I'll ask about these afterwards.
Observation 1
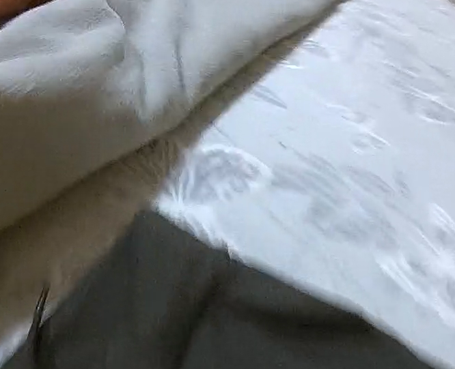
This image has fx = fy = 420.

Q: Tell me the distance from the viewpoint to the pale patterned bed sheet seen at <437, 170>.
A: The depth is 0.361 meters.
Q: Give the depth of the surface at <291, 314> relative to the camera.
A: Somewhere near 0.205 meters.
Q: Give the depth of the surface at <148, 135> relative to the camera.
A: I'd say 0.277 meters.
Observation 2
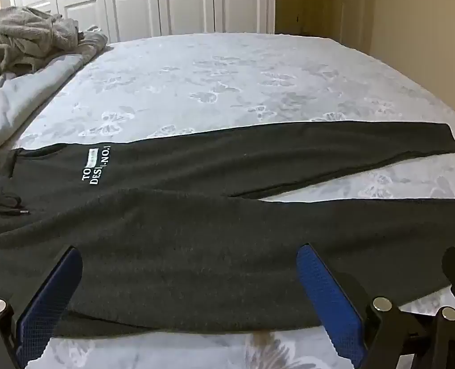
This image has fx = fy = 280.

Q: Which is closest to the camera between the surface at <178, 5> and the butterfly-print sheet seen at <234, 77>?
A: The butterfly-print sheet seen at <234, 77> is closer to the camera.
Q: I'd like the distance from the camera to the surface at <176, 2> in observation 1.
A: I'd estimate 0.365 meters.
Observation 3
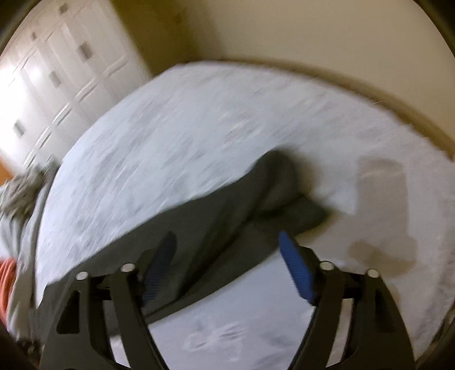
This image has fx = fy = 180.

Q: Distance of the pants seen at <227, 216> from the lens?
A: About 0.210 meters.
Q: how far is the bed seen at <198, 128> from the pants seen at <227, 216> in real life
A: Roughly 0.234 meters in a straight line.
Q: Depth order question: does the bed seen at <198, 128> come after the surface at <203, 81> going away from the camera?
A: no
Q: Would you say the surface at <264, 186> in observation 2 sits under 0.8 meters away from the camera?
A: yes
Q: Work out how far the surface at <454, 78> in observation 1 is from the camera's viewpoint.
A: It's 0.552 meters away.
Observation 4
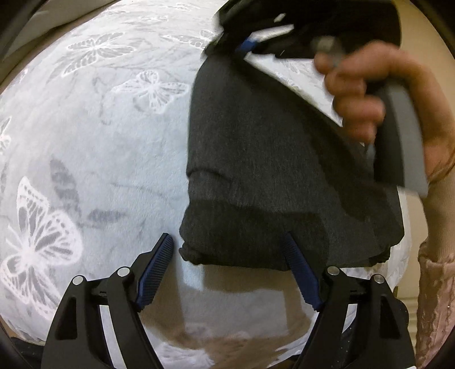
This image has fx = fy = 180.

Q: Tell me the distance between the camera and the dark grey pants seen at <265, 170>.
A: Its depth is about 0.146 meters.
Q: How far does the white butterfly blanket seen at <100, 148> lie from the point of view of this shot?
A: Close to 0.109 meters.
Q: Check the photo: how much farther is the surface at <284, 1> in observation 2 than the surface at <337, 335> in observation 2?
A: My estimate is 3.188 meters.
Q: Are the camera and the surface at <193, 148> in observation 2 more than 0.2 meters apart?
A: yes
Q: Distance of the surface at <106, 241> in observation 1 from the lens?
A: Maybe 0.237 meters.
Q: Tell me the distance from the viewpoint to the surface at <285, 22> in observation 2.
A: 3.474 meters from the camera.
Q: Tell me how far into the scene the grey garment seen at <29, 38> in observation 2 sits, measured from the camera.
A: It's roughly 0.736 meters from the lens.
